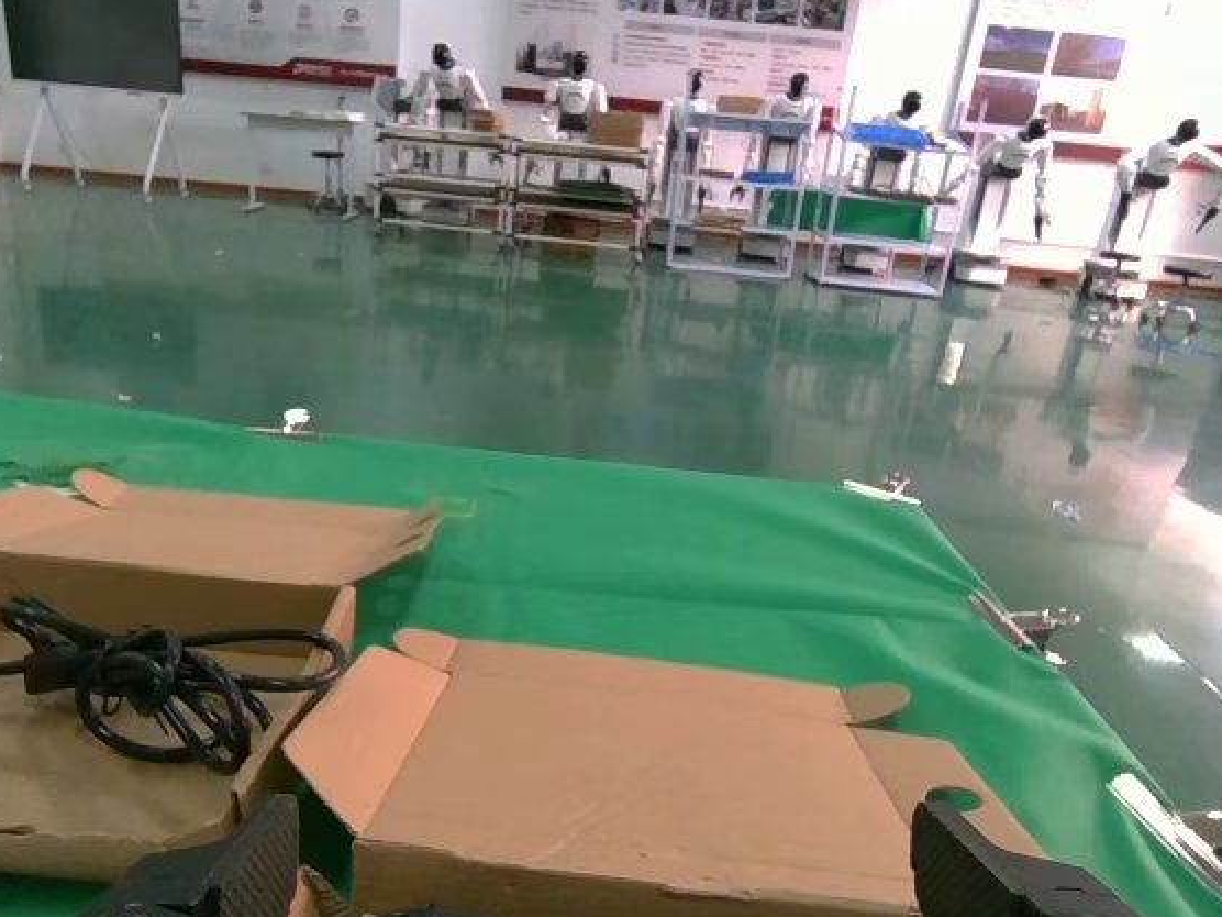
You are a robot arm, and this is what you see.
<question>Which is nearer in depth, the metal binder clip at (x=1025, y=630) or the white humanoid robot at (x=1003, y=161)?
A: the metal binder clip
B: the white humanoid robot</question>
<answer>A</answer>
